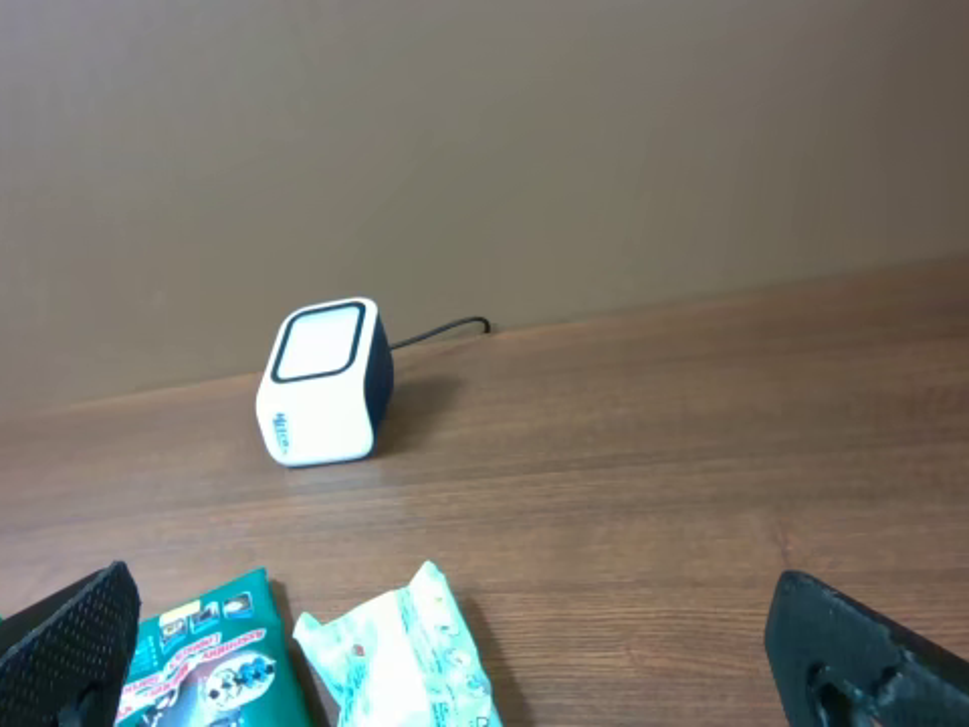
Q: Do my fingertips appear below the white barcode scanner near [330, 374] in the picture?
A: Yes.
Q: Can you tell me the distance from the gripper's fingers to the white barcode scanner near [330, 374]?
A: 40.8cm.
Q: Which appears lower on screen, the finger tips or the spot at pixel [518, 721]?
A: The spot at pixel [518, 721].
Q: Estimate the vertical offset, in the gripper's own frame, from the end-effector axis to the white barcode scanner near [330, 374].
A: Down: 14.2cm.
